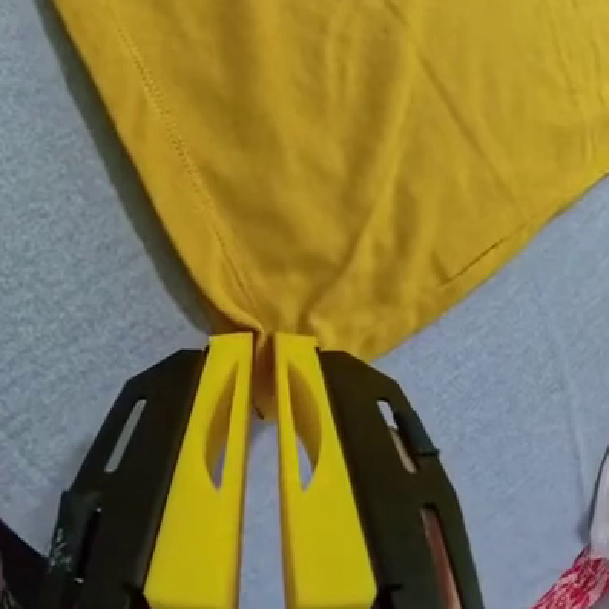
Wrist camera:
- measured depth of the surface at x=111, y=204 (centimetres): 17.1
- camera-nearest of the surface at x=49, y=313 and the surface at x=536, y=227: surface at x=49, y=313
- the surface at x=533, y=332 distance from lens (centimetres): 28.1
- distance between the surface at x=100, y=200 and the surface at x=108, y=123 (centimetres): 3.5
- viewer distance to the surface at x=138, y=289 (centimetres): 17.8
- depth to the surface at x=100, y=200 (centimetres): 16.9
